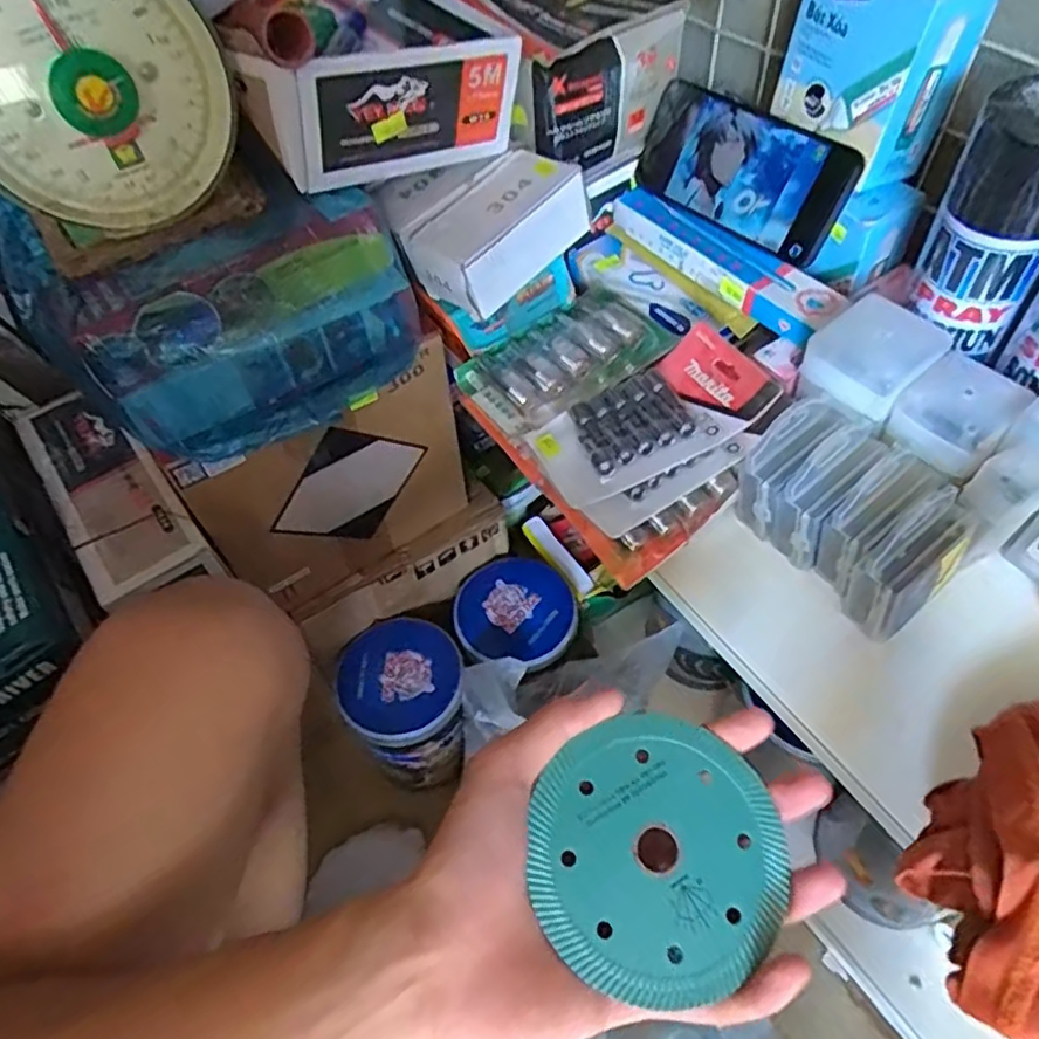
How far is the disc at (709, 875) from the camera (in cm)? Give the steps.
Edge pixels: (655, 713), (655, 1012)
True size across the view ≈ 11.5 cm
Apparent size = 1012 − 713 = 299 px
Focal length ≈ 740 px
Depth = focal length × true size ÷ apparent size = 740 × 11.5 ÷ 299 = 28.5 cm
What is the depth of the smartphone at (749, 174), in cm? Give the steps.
Edge pixels: (647, 134), (841, 214)
True size across the view ≈ 14.8 cm
Apparent size = √((841 − 647)² + (214 − 134)²) = 210 px
Depth = focal length × true size ÷ apparent size = 740 × 14.8 ÷ 210 = 52.2 cm
